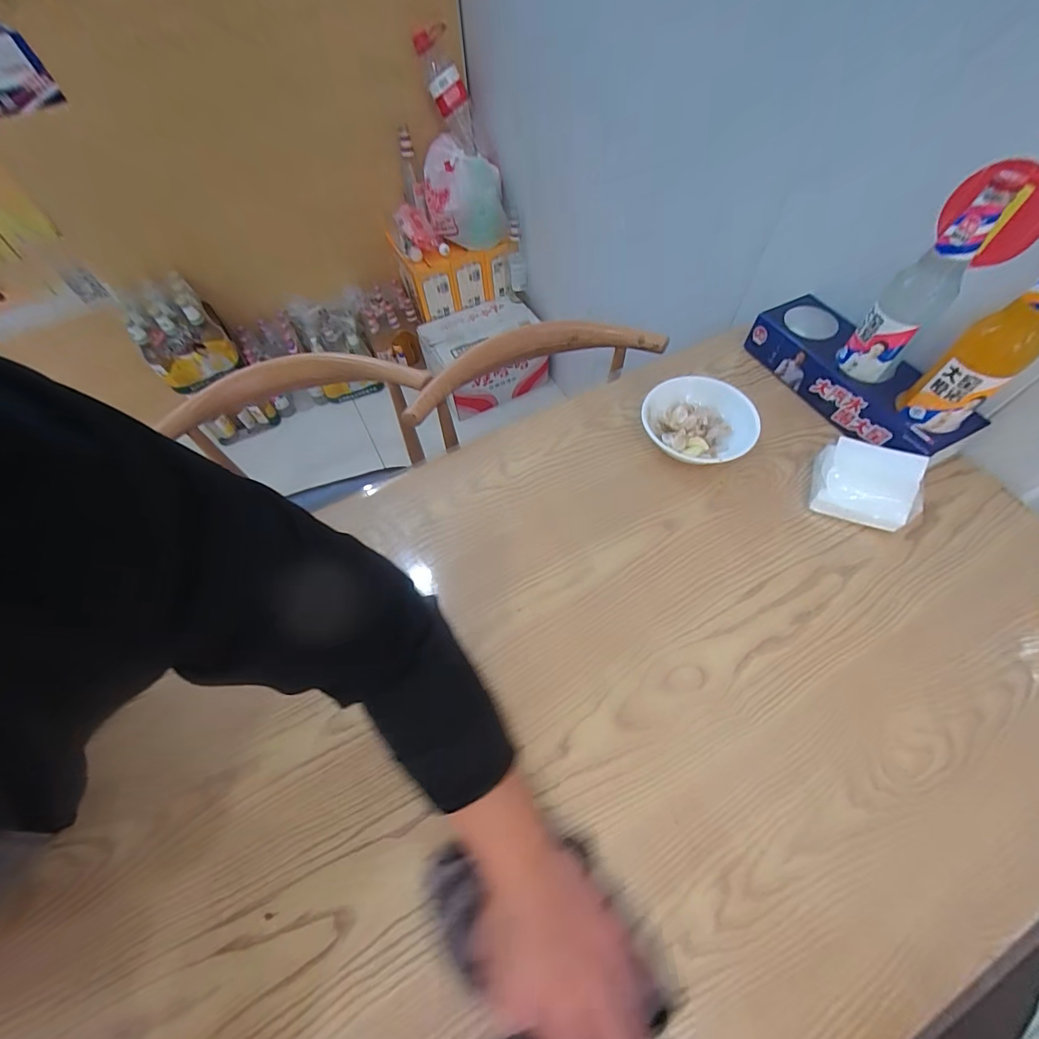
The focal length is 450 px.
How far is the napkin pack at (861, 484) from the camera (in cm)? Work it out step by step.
Edges: (811, 472), (921, 499)
True size ≈ 14.0 cm
Apparent size = √((921 - 811)² + (499 - 472)²) = 113 px
Depth = focal length · true size / apparent size = 450 · 14.0 / 113 = 55.8 cm
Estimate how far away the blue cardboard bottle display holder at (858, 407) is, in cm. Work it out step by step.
Edges: (758, 315), (951, 453)
True size ≈ 33.6 cm
Apparent size = √((951 - 758)² + (453 - 315)²) = 237 px
Depth = focal length · true size / apparent size = 450 · 33.6 / 237 = 63.8 cm
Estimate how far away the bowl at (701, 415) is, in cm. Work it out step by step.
Edges: (641, 421), (761, 421)
True size ≈ 16.7 cm
Apparent size = 761 - 641 = 120 px
Depth = focal length · true size / apparent size = 450 · 16.7 / 120 = 62.6 cm
